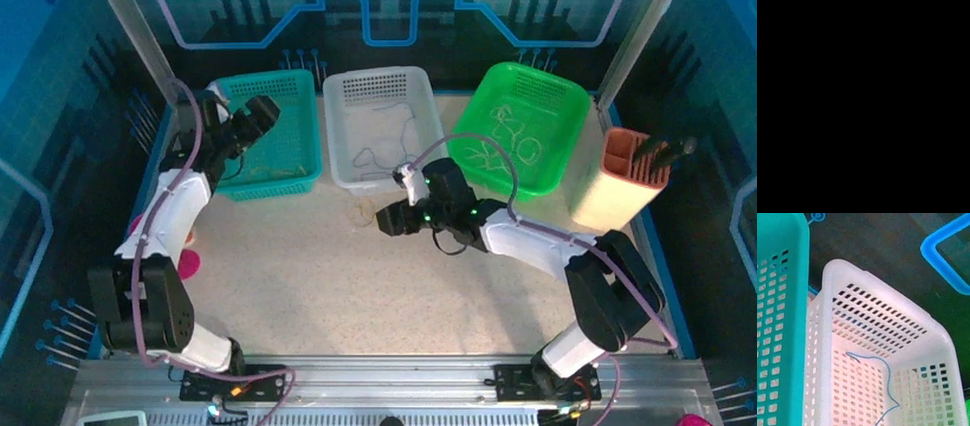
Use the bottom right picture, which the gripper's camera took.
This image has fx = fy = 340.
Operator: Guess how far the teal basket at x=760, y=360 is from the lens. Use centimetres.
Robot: 28.7 centimetres.
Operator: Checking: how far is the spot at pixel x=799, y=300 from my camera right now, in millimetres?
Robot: 302 millimetres.
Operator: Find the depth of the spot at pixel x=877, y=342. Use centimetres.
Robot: 50.5 centimetres.
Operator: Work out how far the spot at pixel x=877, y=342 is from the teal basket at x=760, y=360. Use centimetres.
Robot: 24.4 centimetres.
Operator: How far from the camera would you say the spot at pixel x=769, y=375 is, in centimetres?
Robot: 27.4 centimetres.
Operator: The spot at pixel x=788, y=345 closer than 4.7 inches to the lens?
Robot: No.
